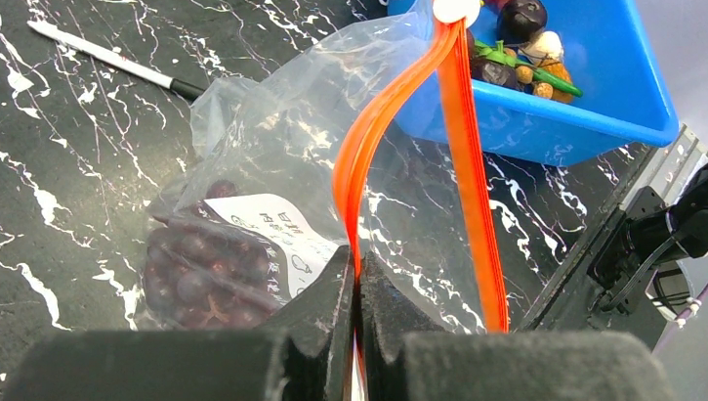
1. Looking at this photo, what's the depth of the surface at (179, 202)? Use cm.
About 34.7 centimetres.
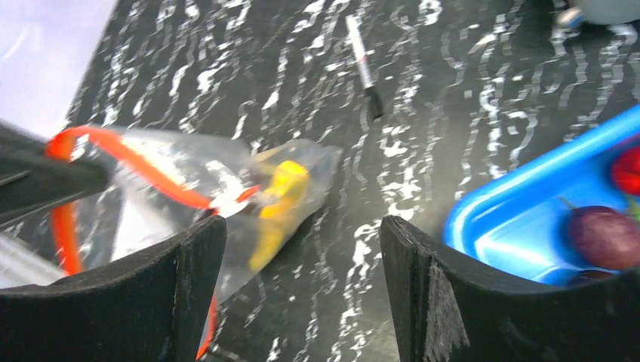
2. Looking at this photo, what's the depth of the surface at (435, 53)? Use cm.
About 42.8 centimetres.
